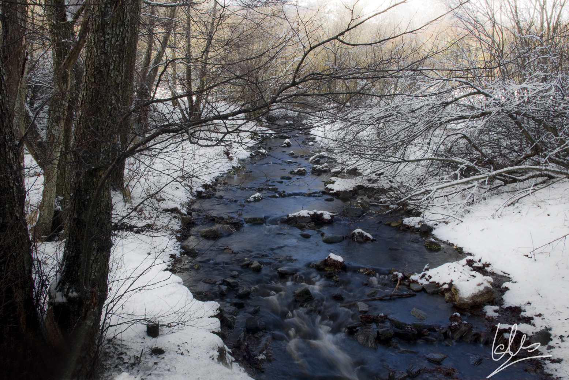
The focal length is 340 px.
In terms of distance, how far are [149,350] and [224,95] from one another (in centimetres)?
270

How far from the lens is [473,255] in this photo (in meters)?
6.30

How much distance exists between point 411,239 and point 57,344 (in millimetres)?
6441

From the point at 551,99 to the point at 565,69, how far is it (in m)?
1.26

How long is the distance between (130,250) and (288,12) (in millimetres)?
4333

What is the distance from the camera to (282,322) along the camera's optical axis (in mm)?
4938

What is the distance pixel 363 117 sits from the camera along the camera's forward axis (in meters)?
7.73

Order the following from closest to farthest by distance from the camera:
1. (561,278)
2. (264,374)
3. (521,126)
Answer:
1. (264,374)
2. (561,278)
3. (521,126)

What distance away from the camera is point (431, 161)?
24.8 feet

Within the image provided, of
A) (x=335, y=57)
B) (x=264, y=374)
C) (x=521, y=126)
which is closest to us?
(x=335, y=57)

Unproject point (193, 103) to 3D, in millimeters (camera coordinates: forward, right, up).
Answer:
(3301, -881, 828)

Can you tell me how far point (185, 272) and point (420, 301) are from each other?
3.84 meters

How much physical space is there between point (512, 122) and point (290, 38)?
6.87m

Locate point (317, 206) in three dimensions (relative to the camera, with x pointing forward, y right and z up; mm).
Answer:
(9359, 900, -440)

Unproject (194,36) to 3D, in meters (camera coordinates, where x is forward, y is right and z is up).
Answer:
(5.33, -1.40, 2.39)

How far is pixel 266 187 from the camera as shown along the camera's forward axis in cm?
1073

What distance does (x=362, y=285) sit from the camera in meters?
5.80

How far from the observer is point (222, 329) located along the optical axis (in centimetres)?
441

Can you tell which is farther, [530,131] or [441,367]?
[530,131]

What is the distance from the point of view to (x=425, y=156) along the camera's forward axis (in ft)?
27.0

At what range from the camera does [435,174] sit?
7.82 m

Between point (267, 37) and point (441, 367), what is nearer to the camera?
point (441, 367)

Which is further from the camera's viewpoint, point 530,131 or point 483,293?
point 530,131
